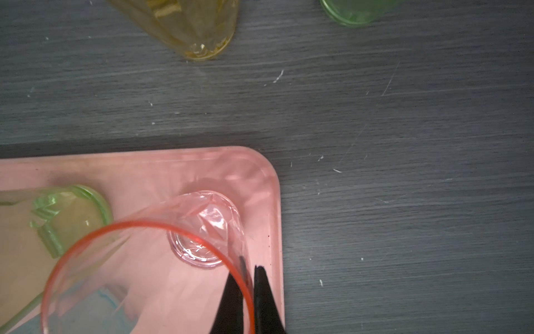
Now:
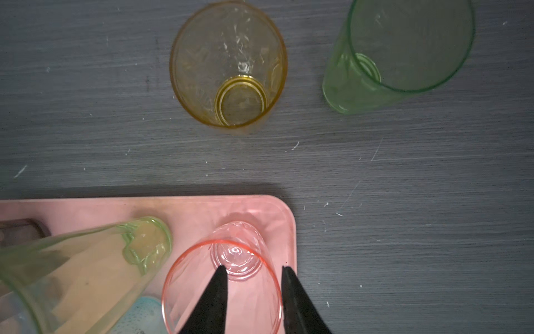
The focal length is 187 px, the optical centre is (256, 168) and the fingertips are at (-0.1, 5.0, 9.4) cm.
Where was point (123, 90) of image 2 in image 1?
out of view
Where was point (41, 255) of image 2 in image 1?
out of view
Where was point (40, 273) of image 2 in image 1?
out of view
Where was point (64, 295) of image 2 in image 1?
out of view
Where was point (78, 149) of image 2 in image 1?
out of view
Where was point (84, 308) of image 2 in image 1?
out of view
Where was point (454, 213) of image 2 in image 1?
[482, 162]
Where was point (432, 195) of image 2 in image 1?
[457, 140]
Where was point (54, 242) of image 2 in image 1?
out of view
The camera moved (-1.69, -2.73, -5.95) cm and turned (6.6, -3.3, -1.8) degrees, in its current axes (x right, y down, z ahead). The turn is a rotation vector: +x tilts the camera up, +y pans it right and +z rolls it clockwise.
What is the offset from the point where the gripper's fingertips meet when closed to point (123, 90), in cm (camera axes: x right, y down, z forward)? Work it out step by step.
Same point in image 1: out of view, so can't triangulate
Depth ≈ 22.8 cm
Right of the camera ≈ -16.2 cm
Down from the camera ≈ -9.0 cm
From the fingertips = (right, down, depth) - fingertips = (-16.2, -9.0, 22.8) - (-0.1, 5.0, 9.4) = (-16.1, -14.0, 13.4) cm
Between the fingers? no
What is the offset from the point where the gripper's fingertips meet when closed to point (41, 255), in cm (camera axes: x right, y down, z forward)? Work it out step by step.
Same point in image 1: out of view, so can't triangulate
Depth ≈ 10.1 cm
Right of the camera ≈ -11.7 cm
Down from the camera ≈ 4.5 cm
From the fingertips = (right, down, depth) - fingertips = (-11.7, 4.5, 10.1) - (-0.1, 5.0, 9.4) = (-11.6, -0.5, 0.7) cm
Between the fingers? no
